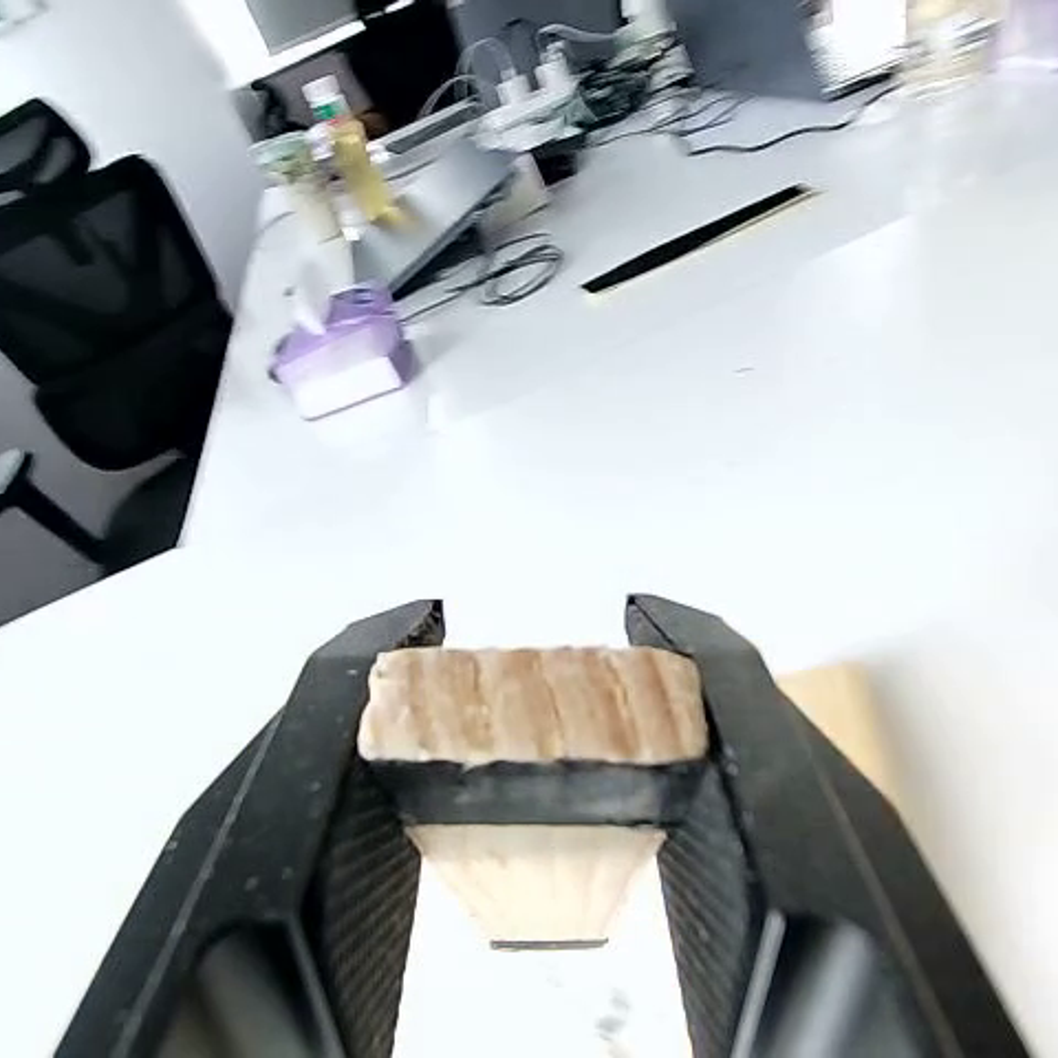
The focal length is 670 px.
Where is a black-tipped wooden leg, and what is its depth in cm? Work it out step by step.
Pixel: (536, 730)
Edge pixels: (397, 796), (688, 796)
Apparent size = 688 - 397 = 291 px
Actual size: about 2.9 cm
Distance from the camera = focal length * actual size / apparent size = 670 * 2.9 / 291 = 6.7 cm
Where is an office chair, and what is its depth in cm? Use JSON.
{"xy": [122, 289], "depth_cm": 140.5}
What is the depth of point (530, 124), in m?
1.136
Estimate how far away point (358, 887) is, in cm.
6.1
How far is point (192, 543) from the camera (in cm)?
50.6
